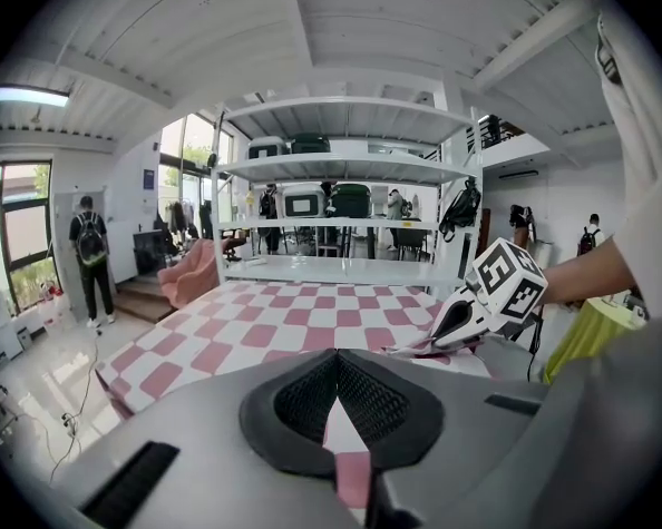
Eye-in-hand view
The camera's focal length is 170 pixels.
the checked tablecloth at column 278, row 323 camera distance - 41 cm.
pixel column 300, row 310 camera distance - 48 cm.
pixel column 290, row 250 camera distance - 422 cm.
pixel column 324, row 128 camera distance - 129 cm.
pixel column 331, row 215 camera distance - 118 cm.
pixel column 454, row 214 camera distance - 101 cm.
